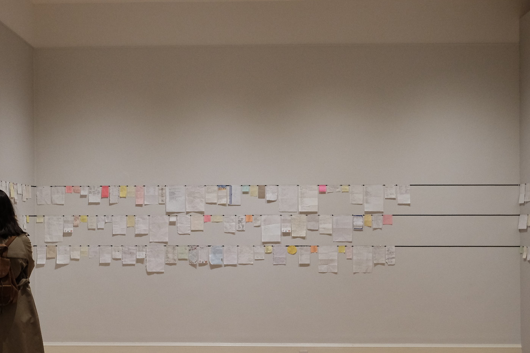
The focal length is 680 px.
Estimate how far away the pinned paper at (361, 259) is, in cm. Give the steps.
Endpoints: (362, 246), (362, 273)
True span ≈ 30.1 cm
Span in pixels = 273 − 246 = 27 px
Distance from the camera = focal length × true span / span in pixels = 680 × 30.1 / 27 = 758.1 cm
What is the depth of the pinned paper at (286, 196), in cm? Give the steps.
Endpoints: (288, 184), (288, 212)
True span ≈ 30.3 cm
Span in pixels = 212 − 184 = 28 px
Distance from the camera = focal length × true span / span in pixels = 680 × 30.3 / 28 = 735.9 cm
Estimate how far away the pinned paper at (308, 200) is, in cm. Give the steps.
Endpoints: (308, 185), (308, 212)
True span ≈ 30.2 cm
Span in pixels = 212 − 185 = 27 px
Distance from the camera = focal length × true span / span in pixels = 680 × 30.2 / 27 = 760.6 cm
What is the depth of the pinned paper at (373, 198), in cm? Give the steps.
Endpoints: (373, 184), (373, 212)
True span ≈ 30.8 cm
Span in pixels = 212 − 184 = 28 px
Distance from the camera = focal length × true span / span in pixels = 680 × 30.8 / 28 = 748.0 cm
